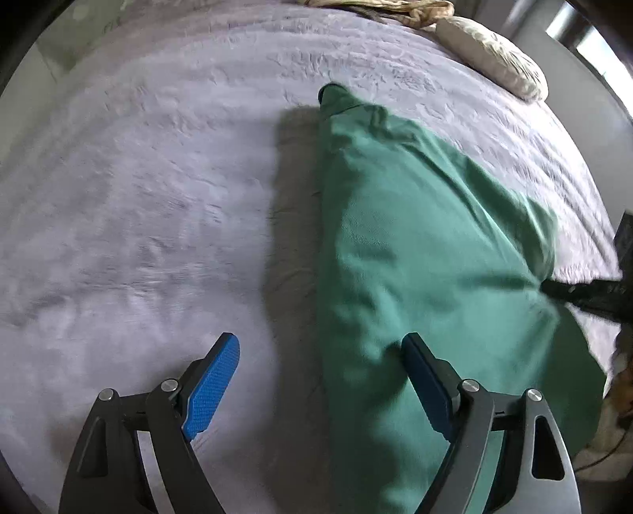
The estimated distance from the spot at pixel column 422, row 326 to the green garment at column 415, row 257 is 1.5in.
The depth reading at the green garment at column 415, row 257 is 4.8in.
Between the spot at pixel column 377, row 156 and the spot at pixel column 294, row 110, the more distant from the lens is the spot at pixel column 294, row 110.
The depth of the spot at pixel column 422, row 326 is 4.7in.
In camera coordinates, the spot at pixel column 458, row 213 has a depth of 5.4in.
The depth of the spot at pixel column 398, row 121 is 5.8in.
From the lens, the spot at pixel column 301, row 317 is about 5.7in away.
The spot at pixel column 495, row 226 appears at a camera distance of 5.6in.
